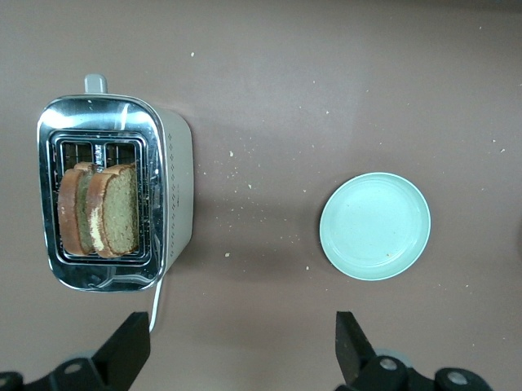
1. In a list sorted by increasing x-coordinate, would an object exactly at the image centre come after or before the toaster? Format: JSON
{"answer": "after"}
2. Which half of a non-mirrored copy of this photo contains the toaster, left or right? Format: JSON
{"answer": "left"}
